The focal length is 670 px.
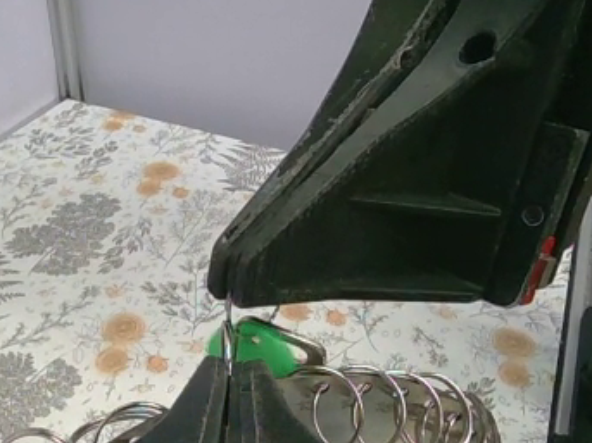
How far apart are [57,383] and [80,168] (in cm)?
35.6

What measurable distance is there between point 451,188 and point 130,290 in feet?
1.651

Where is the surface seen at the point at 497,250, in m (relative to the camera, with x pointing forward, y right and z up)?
(0.183, 0.053, -0.008)

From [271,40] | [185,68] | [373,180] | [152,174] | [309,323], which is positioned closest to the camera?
[373,180]

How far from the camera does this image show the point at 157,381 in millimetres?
546

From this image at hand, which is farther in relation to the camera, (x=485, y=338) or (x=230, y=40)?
(x=230, y=40)

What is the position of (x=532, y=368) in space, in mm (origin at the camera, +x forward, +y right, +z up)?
(599, 208, -130)

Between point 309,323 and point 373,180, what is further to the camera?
point 309,323

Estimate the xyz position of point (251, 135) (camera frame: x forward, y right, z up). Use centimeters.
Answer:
(95.6, -6.4, 11.9)

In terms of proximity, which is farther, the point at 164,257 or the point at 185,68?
the point at 185,68

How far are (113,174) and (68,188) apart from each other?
2.32 inches

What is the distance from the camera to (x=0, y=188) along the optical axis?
30.32 inches

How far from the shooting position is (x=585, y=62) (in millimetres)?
181

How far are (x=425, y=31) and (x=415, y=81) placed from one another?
0.018 meters

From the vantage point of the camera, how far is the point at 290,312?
0.631 metres

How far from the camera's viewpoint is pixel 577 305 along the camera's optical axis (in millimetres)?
668

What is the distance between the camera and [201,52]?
919mm

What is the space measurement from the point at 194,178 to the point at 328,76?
0.707ft

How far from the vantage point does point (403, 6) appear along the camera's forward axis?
0.586 ft

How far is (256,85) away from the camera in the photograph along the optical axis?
91.5 cm

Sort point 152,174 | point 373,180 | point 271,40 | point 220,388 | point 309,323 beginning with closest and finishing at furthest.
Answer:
point 220,388
point 373,180
point 309,323
point 152,174
point 271,40

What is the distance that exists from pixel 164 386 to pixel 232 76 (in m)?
0.504

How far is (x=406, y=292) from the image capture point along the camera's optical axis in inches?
6.92
